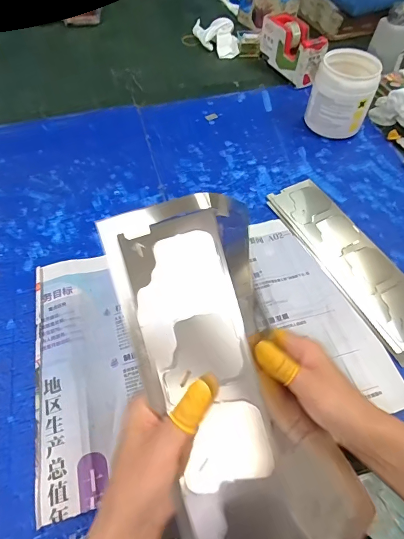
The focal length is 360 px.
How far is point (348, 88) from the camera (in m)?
0.545
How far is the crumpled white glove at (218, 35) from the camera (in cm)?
78.1
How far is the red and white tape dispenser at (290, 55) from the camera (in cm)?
70.0
